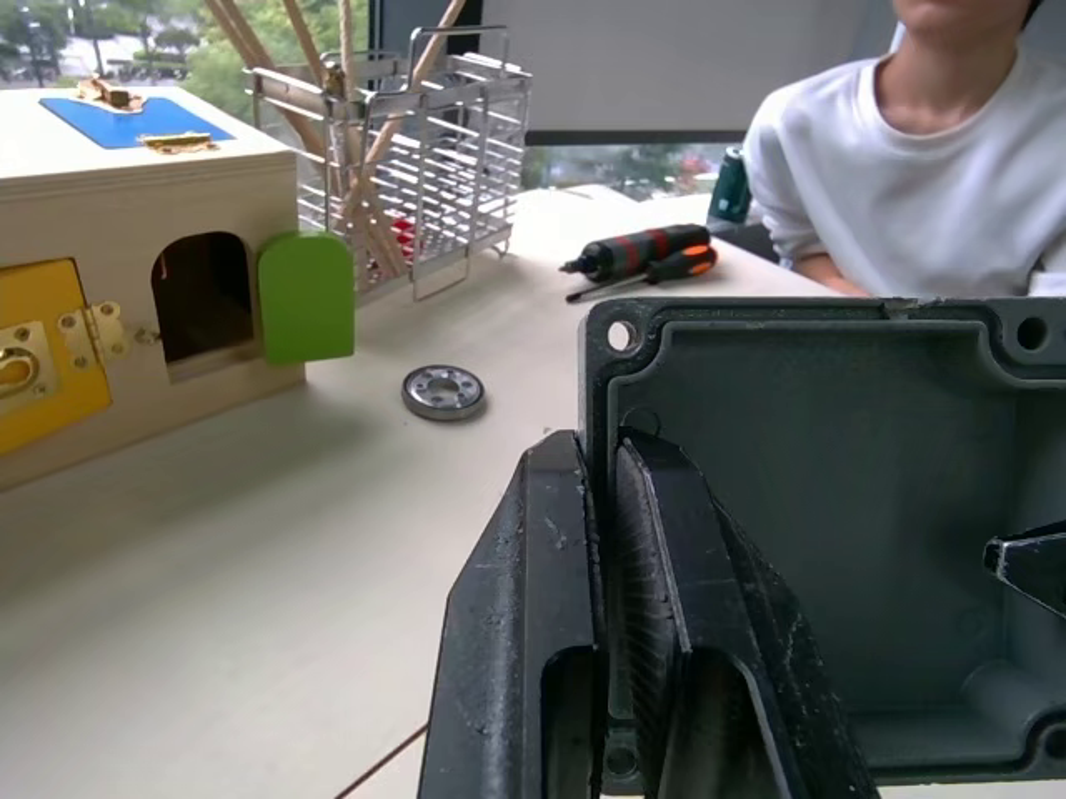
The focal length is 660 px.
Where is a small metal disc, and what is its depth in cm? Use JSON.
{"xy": [442, 393], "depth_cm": 38.5}
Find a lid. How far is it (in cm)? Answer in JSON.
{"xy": [831, 516], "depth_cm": 10.9}
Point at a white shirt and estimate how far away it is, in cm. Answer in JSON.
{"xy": [906, 158], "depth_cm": 74.3}
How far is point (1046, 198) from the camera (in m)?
0.70
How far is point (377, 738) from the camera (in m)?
0.23
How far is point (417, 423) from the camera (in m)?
0.37
